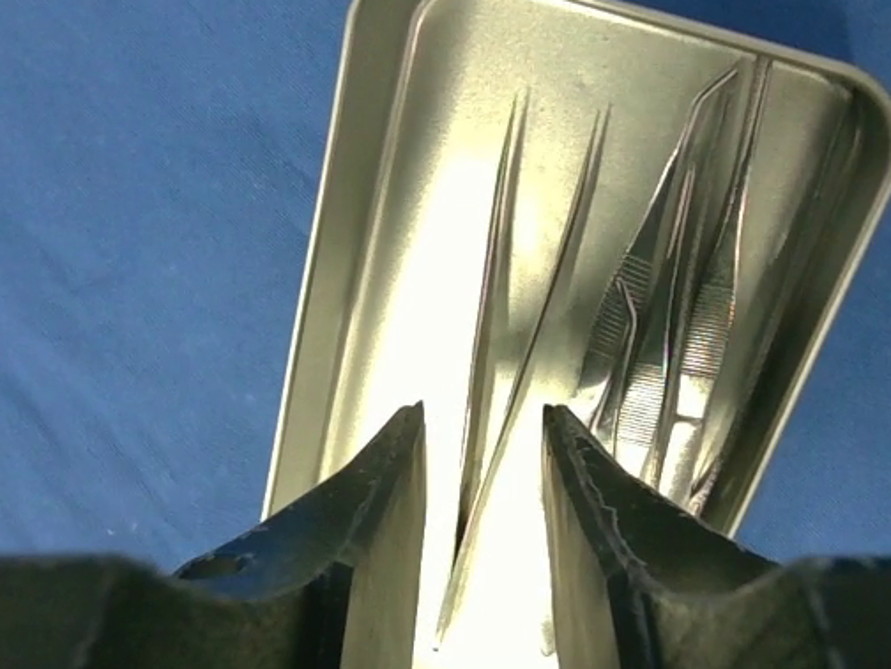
- does the tray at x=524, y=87 fall within 10 centimeters of gripper tips
[1] No
[2] Yes
- 2
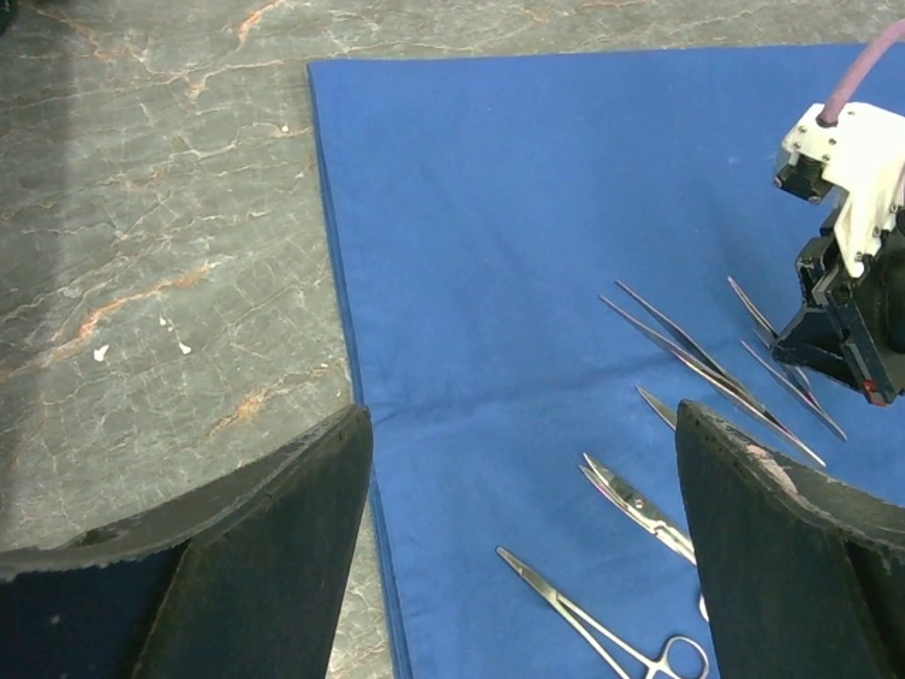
- does the scissors at x=567, y=608 fall within 35 centimeters of gripper tips
[1] No
[2] Yes
- 2
